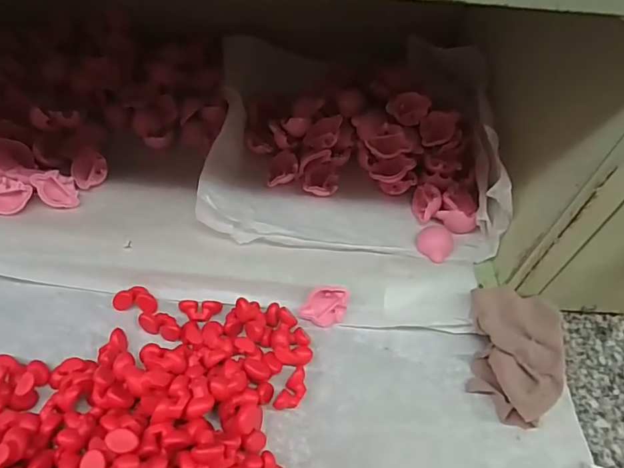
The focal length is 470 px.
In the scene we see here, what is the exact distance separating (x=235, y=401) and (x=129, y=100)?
0.293 metres

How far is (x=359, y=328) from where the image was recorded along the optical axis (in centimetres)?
35.5

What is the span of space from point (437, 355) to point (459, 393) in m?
0.029

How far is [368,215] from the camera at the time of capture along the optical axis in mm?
402

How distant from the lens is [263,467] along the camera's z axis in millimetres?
273

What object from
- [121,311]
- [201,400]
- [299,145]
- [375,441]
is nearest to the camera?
[201,400]

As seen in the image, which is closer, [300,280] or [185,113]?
[300,280]

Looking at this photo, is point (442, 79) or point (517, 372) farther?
point (442, 79)

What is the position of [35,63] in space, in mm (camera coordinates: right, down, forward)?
(-265, -164, 432)

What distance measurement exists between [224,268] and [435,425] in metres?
0.182

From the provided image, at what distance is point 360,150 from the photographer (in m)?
0.428

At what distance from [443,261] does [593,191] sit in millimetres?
120

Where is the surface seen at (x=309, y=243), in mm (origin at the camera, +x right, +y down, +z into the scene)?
(-3, 8, 369)

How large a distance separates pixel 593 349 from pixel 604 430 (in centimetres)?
6.3

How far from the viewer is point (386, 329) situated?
35.7 cm

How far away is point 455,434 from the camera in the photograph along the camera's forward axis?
1.029 ft

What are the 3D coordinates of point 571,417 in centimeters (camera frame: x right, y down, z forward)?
(17.5, 12.4, 33.6)

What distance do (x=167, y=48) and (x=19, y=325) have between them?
0.314 m

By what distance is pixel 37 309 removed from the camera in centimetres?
32.7

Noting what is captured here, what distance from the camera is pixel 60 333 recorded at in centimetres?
31.8

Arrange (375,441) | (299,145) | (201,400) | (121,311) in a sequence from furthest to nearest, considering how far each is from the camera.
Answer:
1. (299,145)
2. (121,311)
3. (375,441)
4. (201,400)

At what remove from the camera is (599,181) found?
11.02 inches

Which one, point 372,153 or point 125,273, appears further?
point 372,153
